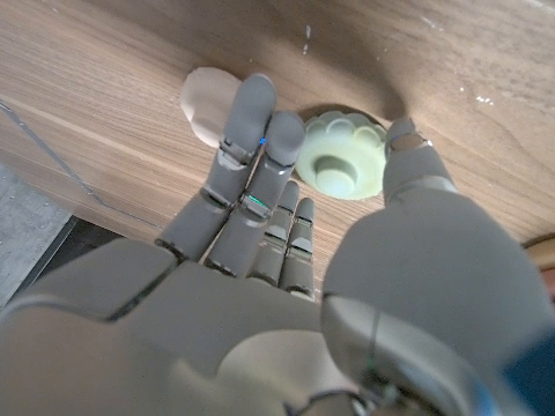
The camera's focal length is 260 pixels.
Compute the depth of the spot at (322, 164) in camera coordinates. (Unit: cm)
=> About 15.5 centimetres.
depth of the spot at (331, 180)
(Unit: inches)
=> Approximately 6.1 inches.
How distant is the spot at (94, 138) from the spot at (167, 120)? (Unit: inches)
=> Looks like 5.1 inches.
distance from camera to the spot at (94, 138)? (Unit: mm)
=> Approximately 283 millimetres.
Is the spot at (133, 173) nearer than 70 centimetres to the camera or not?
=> yep
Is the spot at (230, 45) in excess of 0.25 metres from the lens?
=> nope
